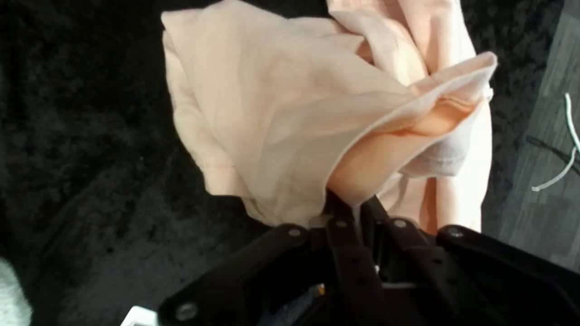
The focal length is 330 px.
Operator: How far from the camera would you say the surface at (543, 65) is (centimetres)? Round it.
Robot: Around 26 cm.
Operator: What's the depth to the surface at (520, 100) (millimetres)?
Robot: I'd say 260 mm.
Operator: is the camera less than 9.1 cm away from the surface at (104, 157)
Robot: No
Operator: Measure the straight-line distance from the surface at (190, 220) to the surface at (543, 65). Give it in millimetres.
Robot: Around 291 mm, point to point.
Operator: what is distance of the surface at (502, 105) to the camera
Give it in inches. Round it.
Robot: Around 10 in.
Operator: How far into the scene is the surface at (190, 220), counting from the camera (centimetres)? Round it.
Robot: Close to 21 cm.
